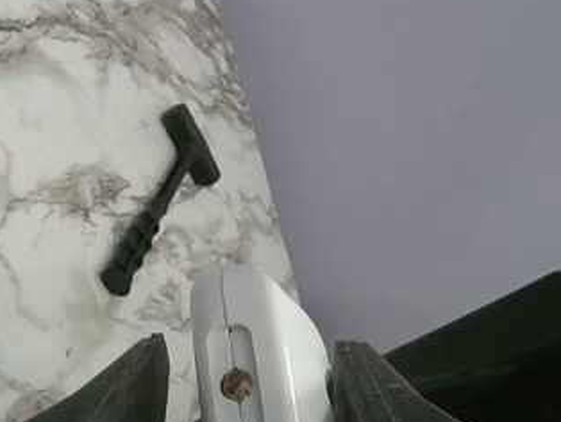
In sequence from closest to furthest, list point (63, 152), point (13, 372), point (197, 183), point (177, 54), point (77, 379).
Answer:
point (13, 372) → point (77, 379) → point (63, 152) → point (197, 183) → point (177, 54)

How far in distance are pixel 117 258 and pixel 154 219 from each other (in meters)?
0.054

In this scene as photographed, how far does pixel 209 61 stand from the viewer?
2.399 feet

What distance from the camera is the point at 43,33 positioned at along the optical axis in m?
0.473

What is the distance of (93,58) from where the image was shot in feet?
1.711

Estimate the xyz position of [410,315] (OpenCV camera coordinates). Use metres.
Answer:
(0.146, 0.119, 0.783)

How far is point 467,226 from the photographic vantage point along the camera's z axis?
759mm

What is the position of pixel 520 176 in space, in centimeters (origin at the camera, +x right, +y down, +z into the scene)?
(25.3, -3.6, 73.9)

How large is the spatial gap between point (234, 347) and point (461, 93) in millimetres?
688

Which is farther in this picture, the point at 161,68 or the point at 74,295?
the point at 161,68

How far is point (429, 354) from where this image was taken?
0.211m

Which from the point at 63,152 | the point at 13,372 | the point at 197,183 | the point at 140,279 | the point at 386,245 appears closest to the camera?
the point at 13,372

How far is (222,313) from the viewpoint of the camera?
11.9 centimetres

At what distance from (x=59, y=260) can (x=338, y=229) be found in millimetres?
434

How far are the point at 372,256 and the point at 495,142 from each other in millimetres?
182

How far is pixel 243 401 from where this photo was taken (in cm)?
11.2

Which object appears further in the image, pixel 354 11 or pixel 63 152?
pixel 354 11

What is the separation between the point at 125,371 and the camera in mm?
118

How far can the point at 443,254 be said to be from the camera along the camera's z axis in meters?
0.769

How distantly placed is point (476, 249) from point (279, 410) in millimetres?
681

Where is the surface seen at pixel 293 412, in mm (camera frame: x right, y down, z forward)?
(2, 32, 111)

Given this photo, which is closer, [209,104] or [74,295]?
[74,295]

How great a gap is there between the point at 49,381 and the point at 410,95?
0.525 m
